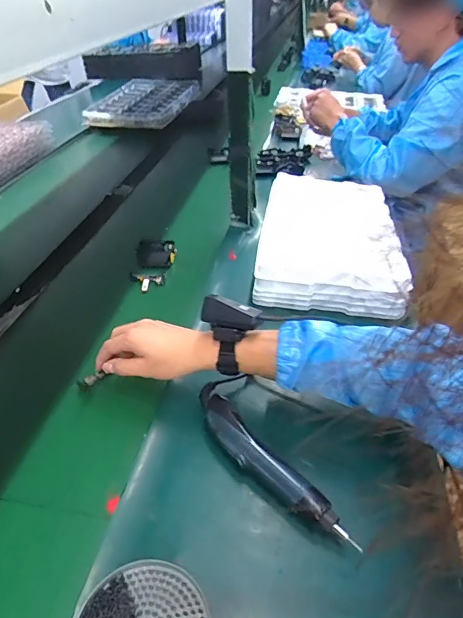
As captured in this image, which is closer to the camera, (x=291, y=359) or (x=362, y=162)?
(x=291, y=359)

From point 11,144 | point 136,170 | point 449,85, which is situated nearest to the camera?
point 449,85

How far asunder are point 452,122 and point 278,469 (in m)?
0.88

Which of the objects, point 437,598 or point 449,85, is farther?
point 449,85

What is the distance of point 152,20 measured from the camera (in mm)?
420

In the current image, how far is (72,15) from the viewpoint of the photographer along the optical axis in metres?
0.29

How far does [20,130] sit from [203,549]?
1354 millimetres

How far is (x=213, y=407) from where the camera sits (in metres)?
0.54

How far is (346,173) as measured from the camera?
1086mm

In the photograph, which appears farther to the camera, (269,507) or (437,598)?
(269,507)

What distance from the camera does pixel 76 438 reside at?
0.55 m

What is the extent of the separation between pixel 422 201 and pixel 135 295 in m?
0.82

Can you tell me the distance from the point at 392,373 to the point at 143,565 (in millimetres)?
309

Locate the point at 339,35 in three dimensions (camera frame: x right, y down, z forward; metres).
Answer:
(0.557, -1.412, 2.259)

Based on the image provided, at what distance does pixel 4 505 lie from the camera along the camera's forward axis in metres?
0.48

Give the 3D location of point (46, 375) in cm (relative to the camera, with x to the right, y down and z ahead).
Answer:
(-33.8, 12.2, 79.9)

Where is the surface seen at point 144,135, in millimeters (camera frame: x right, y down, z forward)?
(-296, -588, 1480)

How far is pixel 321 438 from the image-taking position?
53.9cm

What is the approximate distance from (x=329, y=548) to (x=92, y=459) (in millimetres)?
295

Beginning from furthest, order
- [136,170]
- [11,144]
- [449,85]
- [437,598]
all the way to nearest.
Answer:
[136,170] → [11,144] → [449,85] → [437,598]

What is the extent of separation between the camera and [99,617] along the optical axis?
0.38 m

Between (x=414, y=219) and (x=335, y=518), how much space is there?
96.4 cm

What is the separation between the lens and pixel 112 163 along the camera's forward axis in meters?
1.43
